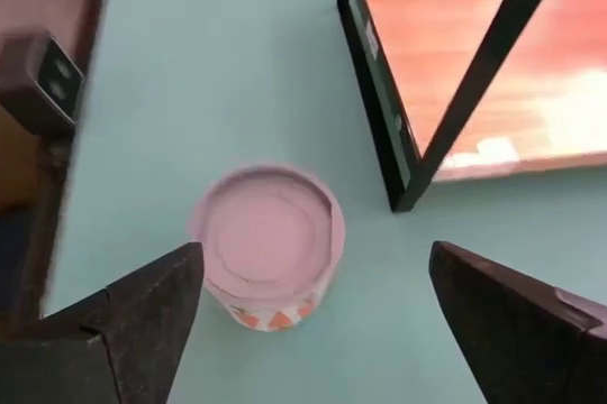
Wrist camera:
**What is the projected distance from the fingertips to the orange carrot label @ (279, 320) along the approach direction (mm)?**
The orange carrot label @ (279, 320) is 30 millimetres ahead.

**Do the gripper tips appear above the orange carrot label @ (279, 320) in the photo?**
Yes.

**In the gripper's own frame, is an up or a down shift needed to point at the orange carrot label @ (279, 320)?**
In gripper coordinates, pointing straight at the orange carrot label @ (279, 320) requires the gripper to move down.

